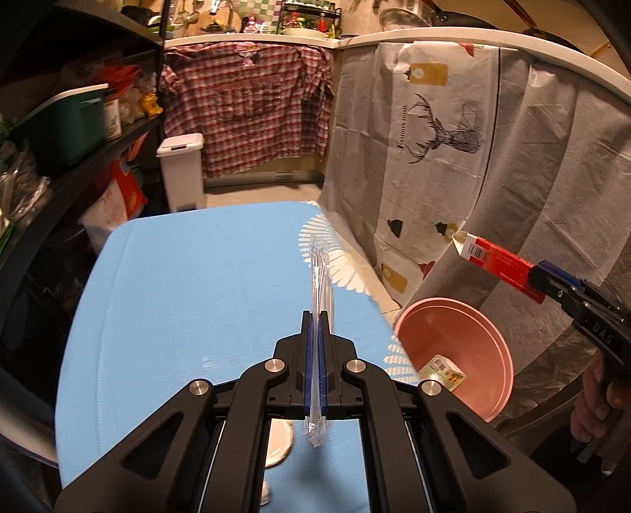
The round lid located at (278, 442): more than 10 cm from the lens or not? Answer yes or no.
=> Yes
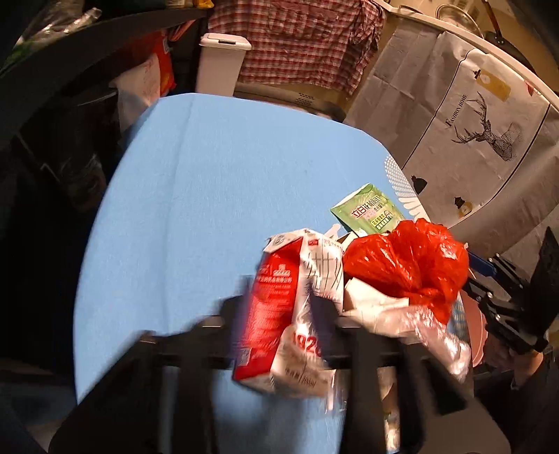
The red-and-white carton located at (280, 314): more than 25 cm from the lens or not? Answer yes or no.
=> No
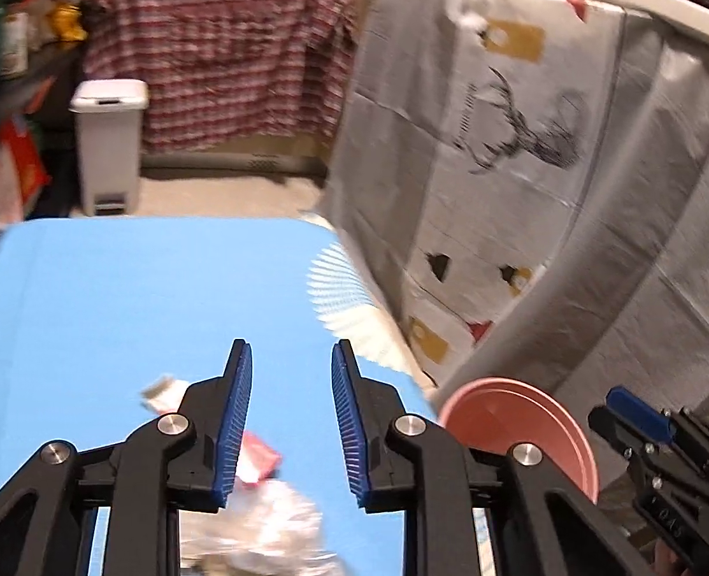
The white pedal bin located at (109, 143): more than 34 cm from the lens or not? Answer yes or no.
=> Yes
